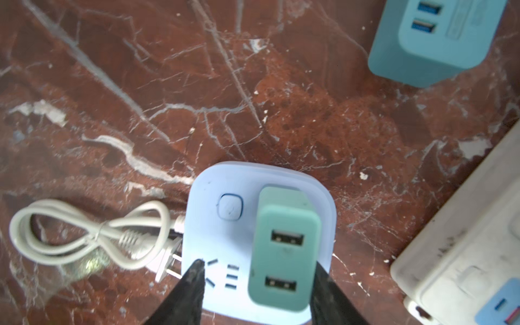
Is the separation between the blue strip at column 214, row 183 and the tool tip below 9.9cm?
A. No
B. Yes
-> B
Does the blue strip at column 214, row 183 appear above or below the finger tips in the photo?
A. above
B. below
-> A
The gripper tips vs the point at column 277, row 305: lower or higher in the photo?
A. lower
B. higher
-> B
